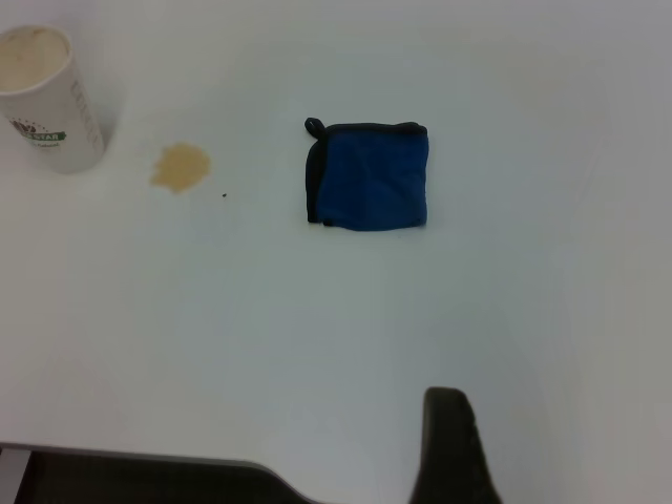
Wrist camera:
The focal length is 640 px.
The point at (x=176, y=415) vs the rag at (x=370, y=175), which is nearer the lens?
The point at (x=176, y=415) is closer.
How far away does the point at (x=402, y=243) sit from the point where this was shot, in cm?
The camera is 55.3 cm from the point at (x=402, y=243).
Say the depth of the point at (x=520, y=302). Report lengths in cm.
That's 51.9 cm.
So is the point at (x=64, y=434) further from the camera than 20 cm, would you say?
Yep
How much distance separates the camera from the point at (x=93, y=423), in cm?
Estimated at 48.3 cm.
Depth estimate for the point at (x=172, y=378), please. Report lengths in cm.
Approximately 49.9 cm.
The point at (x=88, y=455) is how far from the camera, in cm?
Its depth is about 47.3 cm.
